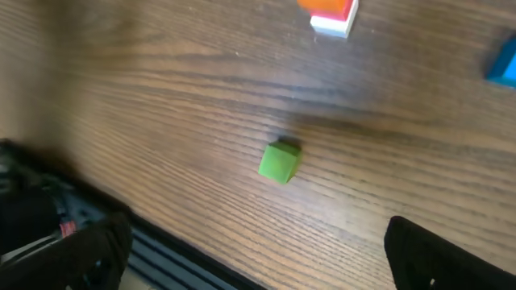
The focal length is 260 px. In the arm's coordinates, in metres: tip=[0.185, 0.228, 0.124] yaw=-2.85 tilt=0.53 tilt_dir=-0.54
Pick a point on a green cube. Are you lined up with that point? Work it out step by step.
Green cube: at (280, 162)
Going straight down, the gripper lands at: (318, 167)
Offset right in the image ≈ -0.025 m
Offset up in the image ≈ 0.007 m
Image right, in the arm's axes = (cos(yaw), sin(yaw)) = (cos(-2.85), sin(-2.85)) = (-0.958, -0.287)
Image up, in the arm's axes = (-sin(yaw), cos(yaw)) = (0.287, -0.958)
Move = offset right × image right + offset up × image up = -0.025 × (-0.958, -0.287) + 0.007 × (0.287, -0.958) = (0.026, 0.000) m
New position = tip + move = (0.185, 0.228) + (0.026, 0.000) = (0.211, 0.228) m
Distance to move = √(0.026² + 0.000²) = 0.026 m
Lined up (within 0.02 m)? 0.026 ≥ 0.02, so no
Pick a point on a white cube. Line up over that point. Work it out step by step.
White cube: at (332, 26)
Going straight down, the gripper lands at: (318, 167)
Offset right in the image ≈ 0.009 m
Offset up in the image ≈ 0.108 m
Image right, in the arm's axes = (cos(yaw), sin(yaw)) = (cos(-2.85), sin(-2.85)) = (-0.958, -0.287)
Image up, in the arm's axes = (-sin(yaw), cos(yaw)) = (0.287, -0.958)
Move = offset right × image right + offset up × image up = 0.009 × (-0.958, -0.287) + 0.108 × (0.287, -0.958) = (0.022, -0.106) m
New position = tip + move = (0.185, 0.228) + (0.022, -0.106) = (0.207, 0.122) m
Distance to move = √(0.022² + (-0.106)²) = 0.108 m
Lined up before moving (within 0.02 m)? 0.108 ≥ 0.02, so no
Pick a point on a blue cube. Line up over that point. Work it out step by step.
Blue cube: at (503, 60)
Going straight down, the gripper lands at: (318, 167)
Offset right in the image ≈ 0.112 m
Offset up in the image ≈ 0.081 m
Image right, in the arm's axes = (cos(yaw), sin(yaw)) = (cos(-2.85), sin(-2.85)) = (-0.958, -0.287)
Image up, in the arm's axes = (-sin(yaw), cos(yaw)) = (0.287, -0.958)
Move = offset right × image right + offset up × image up = 0.112 × (-0.958, -0.287) + 0.081 × (0.287, -0.958) = (-0.084, -0.110) m
New position = tip + move = (0.185, 0.228) + (-0.084, -0.110) = (0.101, 0.118) m
Distance to move = √((-0.084)² + (-0.110)²) = 0.138 m
Lined up before moving (within 0.02 m)? 0.138 ≥ 0.02, so no
